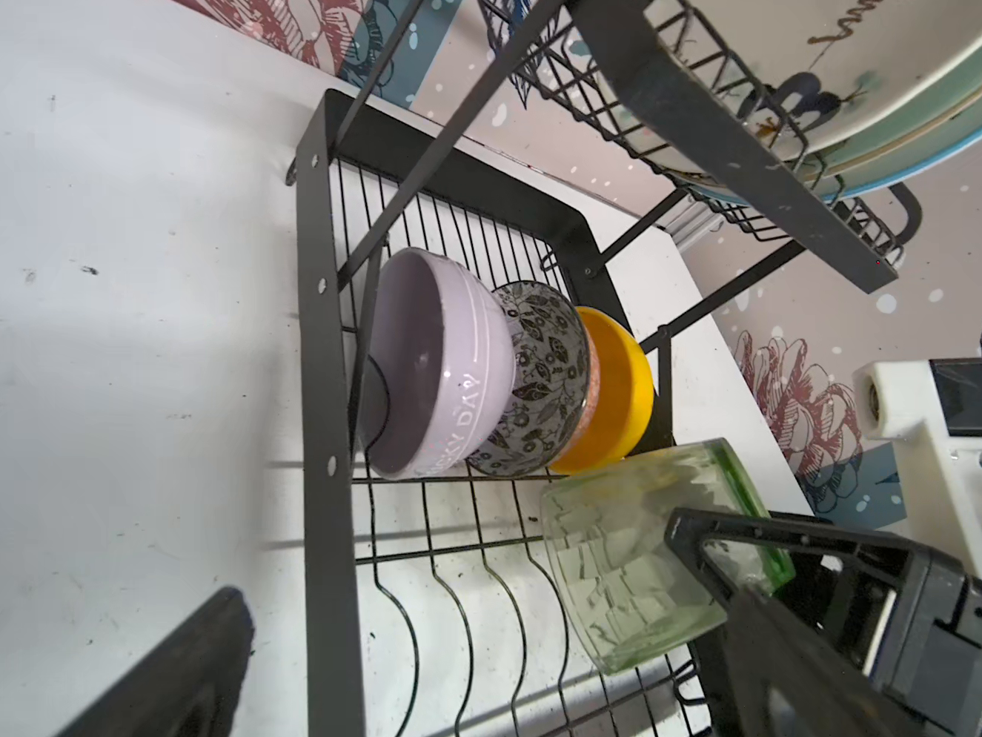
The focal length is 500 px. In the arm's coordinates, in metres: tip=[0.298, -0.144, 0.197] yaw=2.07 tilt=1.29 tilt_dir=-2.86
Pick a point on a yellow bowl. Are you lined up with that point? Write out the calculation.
Yellow bowl: at (619, 420)
Spot straight below the gripper: (211, 725)
Offset right in the picture ≈ 0.171 m
Offset up in the picture ≈ 0.145 m
Picture right, in the arm's axes = (cos(yaw), sin(yaw)) = (cos(2.07), sin(2.07)) = (-0.479, 0.878)
Picture up, in the arm's axes = (-sin(yaw), cos(yaw)) = (-0.878, -0.479)
Move = offset right · picture right + offset up · picture up = 0.171 · (-0.479, 0.878) + 0.145 · (-0.878, -0.479) = (-0.209, 0.081) m
Target = tip + move = (0.298, -0.144) + (-0.209, 0.081) = (0.089, -0.063) m
Distance to move = √((-0.209)² + 0.081²) = 0.224 m
Lined up (within 0.02 m)? 0.224 ≥ 0.02, so no
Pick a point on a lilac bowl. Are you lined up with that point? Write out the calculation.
Lilac bowl: at (461, 324)
Spot straight below the gripper: (211, 725)
Offset right in the picture ≈ 0.032 m
Offset up in the picture ≈ 0.127 m
Picture right, in the arm's axes = (cos(yaw), sin(yaw)) = (cos(2.07), sin(2.07)) = (-0.479, 0.878)
Picture up, in the arm's axes = (-sin(yaw), cos(yaw)) = (-0.878, -0.479)
Move = offset right · picture right + offset up · picture up = 0.032 · (-0.479, 0.878) + 0.127 · (-0.878, -0.479) = (-0.127, -0.033) m
Target = tip + move = (0.298, -0.144) + (-0.127, -0.033) = (0.171, -0.177) m
Distance to move = √((-0.127)² + (-0.033)²) = 0.131 m
Lined up (within 0.02 m)? 0.131 ≥ 0.02, so no
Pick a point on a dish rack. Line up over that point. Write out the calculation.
Dish rack: at (436, 617)
Spot straight below the gripper: (211, 725)
Offset right in the picture ≈ 0.101 m
Offset up in the picture ≈ 0.049 m
Picture right, in the arm's axes = (cos(yaw), sin(yaw)) = (cos(2.07), sin(2.07)) = (-0.479, 0.878)
Picture up, in the arm's axes = (-sin(yaw), cos(yaw)) = (-0.878, -0.479)
Move = offset right · picture right + offset up · picture up = 0.101 · (-0.479, 0.878) + 0.049 · (-0.878, -0.479) = (-0.091, 0.065) m
Target = tip + move = (0.298, -0.144) + (-0.091, 0.065) = (0.207, -0.079) m
Distance to move = √((-0.091)² + 0.065²) = 0.112 m
Lined up to begin with (within 0.02 m)? 0.112 ≥ 0.02, so no
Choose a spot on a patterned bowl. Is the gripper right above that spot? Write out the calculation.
Patterned bowl: at (535, 429)
Spot straight below the gripper: (211, 725)
Offset right in the picture ≈ 0.113 m
Offset up in the picture ≈ 0.125 m
Picture right, in the arm's axes = (cos(yaw), sin(yaw)) = (cos(2.07), sin(2.07)) = (-0.479, 0.878)
Picture up, in the arm's axes = (-sin(yaw), cos(yaw)) = (-0.878, -0.479)
Move = offset right · picture right + offset up · picture up = 0.113 · (-0.479, 0.878) + 0.125 · (-0.878, -0.479) = (-0.164, 0.039) m
Target = tip + move = (0.298, -0.144) + (-0.164, 0.039) = (0.134, -0.105) m
Distance to move = √((-0.164)² + 0.039²) = 0.169 m
Lined up (within 0.02 m)? 0.169 ≥ 0.02, so no
